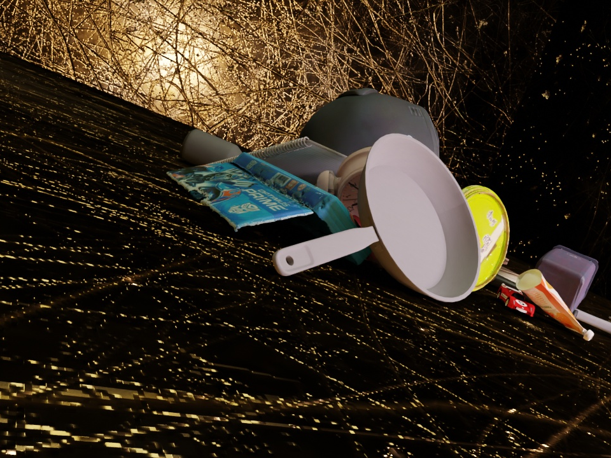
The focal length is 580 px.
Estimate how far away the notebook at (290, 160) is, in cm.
88.4
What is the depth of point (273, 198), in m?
0.645
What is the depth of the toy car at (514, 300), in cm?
84.5
